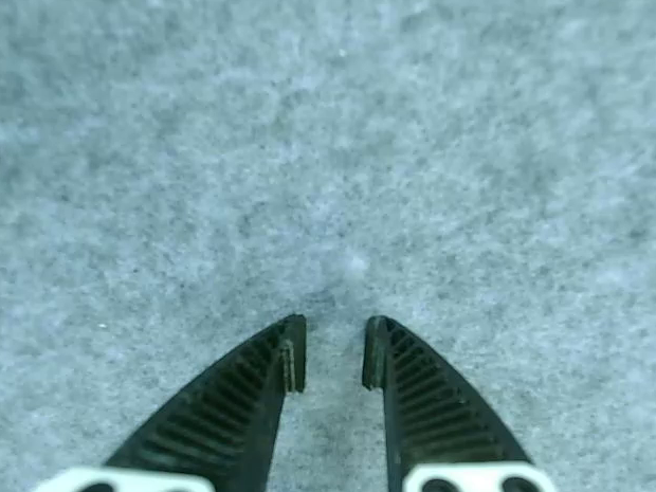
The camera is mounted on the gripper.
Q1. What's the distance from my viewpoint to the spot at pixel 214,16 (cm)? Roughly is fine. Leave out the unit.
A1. 9

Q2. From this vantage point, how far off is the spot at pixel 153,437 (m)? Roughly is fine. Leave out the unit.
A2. 0.08

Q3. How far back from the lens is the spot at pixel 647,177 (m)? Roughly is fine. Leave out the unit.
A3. 0.10

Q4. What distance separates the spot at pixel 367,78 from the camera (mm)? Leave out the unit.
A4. 97

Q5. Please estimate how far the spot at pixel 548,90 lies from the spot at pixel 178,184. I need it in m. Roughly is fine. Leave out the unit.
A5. 0.08

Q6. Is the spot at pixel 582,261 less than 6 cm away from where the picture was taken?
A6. No

